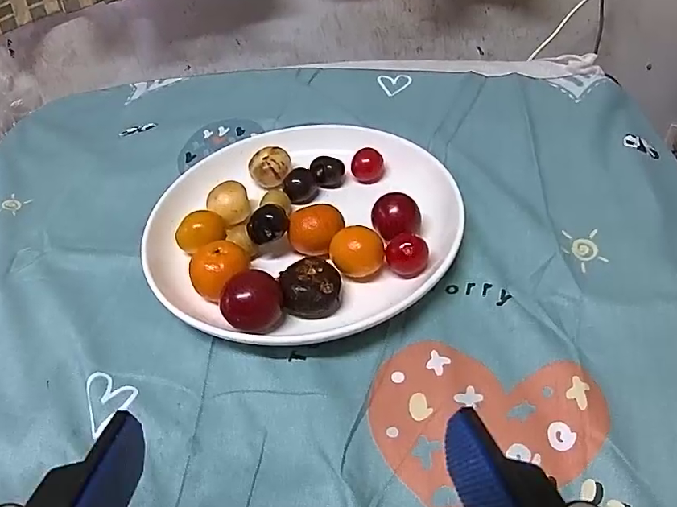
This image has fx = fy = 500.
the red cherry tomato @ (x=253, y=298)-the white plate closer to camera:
The red cherry tomato.
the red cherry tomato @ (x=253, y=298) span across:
4.0cm.
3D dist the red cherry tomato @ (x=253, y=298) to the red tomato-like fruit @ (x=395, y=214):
12.5cm.
